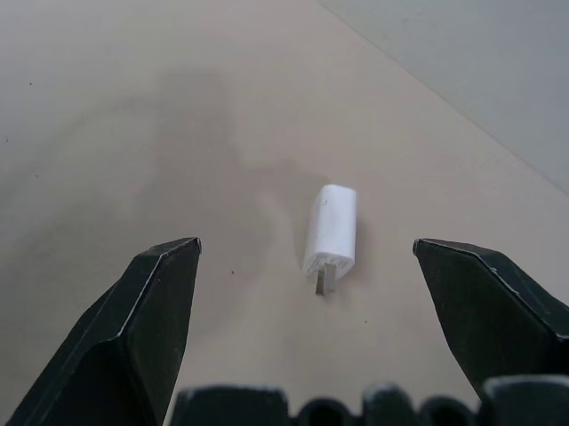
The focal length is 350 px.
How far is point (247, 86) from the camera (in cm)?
30.2
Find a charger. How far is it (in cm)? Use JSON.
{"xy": [332, 229], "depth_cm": 21.2}
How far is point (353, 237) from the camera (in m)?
0.216
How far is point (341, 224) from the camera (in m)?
0.215
